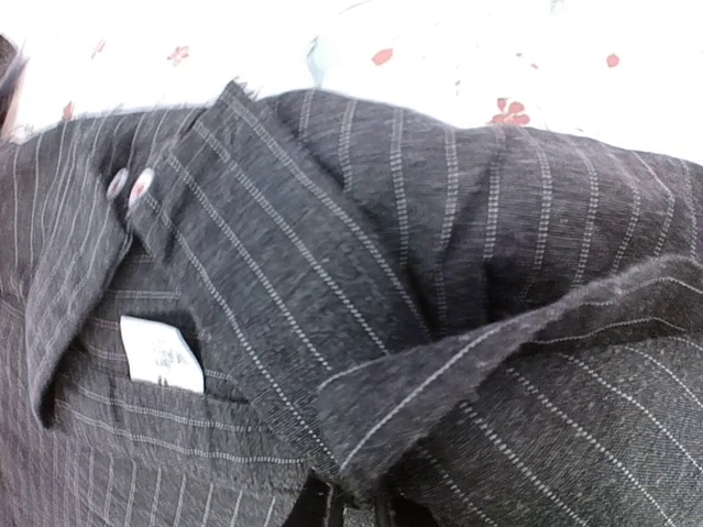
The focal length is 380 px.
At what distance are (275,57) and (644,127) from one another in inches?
5.29

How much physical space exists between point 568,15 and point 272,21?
116 mm

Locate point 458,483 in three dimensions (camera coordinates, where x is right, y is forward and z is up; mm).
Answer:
(30, 90, -62)

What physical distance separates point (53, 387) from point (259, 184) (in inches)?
5.75

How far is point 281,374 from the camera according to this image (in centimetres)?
10.3

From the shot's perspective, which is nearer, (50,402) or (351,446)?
(351,446)

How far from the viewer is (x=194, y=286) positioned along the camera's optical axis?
0.115 meters

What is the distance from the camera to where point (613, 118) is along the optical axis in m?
0.096

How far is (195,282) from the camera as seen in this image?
115mm

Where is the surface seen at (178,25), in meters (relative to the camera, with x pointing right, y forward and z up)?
(-0.082, 0.140, 0.112)

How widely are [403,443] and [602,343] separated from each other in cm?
7.1

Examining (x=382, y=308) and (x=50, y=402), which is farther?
(x=50, y=402)

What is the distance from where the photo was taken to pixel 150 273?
5.09 inches

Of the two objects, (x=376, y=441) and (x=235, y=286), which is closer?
(x=376, y=441)

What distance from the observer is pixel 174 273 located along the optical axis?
4.70 inches

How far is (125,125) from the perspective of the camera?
0.463 ft

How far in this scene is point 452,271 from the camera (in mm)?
105

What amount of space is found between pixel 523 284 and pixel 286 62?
112 mm

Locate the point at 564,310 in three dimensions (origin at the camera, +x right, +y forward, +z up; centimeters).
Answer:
(5.9, 9.2, -1.3)

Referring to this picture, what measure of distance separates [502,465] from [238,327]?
0.285 feet

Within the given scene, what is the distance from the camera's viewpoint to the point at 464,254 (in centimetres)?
10.4
